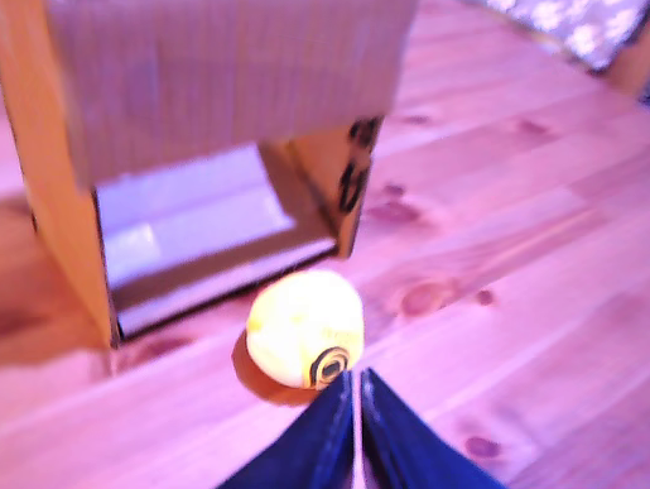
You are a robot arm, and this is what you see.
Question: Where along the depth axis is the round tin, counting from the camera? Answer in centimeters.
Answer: No round tin visible.

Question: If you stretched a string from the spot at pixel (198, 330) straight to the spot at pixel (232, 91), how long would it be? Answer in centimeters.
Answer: 11.6

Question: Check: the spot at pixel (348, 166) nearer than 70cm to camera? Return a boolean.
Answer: True

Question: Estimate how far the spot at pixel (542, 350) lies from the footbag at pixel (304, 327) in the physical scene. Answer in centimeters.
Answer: 13.4

